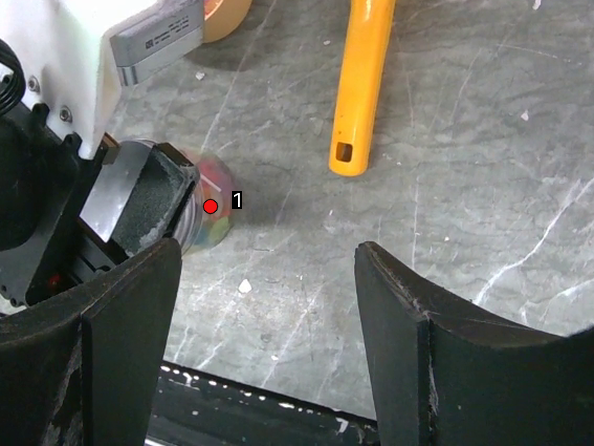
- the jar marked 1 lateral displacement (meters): left: 0.044
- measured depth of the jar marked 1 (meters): 0.304
